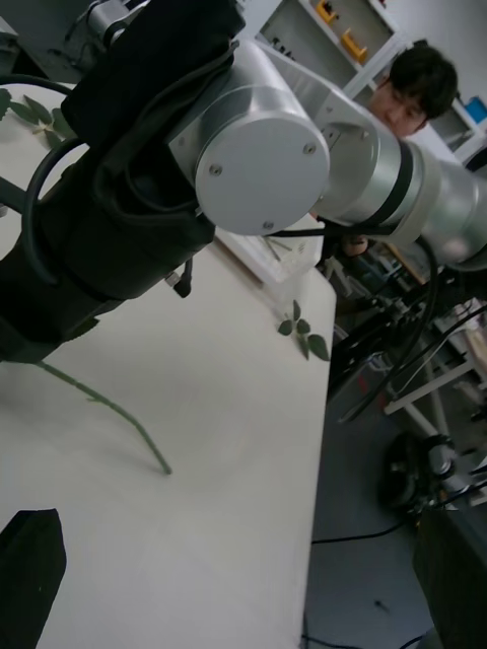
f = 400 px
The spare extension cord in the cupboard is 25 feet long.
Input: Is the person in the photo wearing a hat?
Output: No, the person's dark hair is uncovered.
Input: How far is the spot at pixel <29, 391> from where the picture was taken (centimetres)?
Output: 33.7cm
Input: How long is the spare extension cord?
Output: 25 feet
Input: How much is the distance from the point at <232, 445> to the rose stem at <124, 414> (centimetres)?
Output: 15.7cm
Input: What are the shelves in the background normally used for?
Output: Storing things
Input: What's the range from the camera to the rose stem at <124, 414> (centimetres)?
Output: 36.0cm
Input: Tell me the distance between the camera and the point at <232, 445>. Answer in centimetres.
Output: 46.8cm
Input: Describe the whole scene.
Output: A silver and black robot arm reaches over a white table that has a green stem and some loose leaves on it. A person with dark hair is in the background near some shelves. The floor beside the table is grey, with cables and equipment on it.
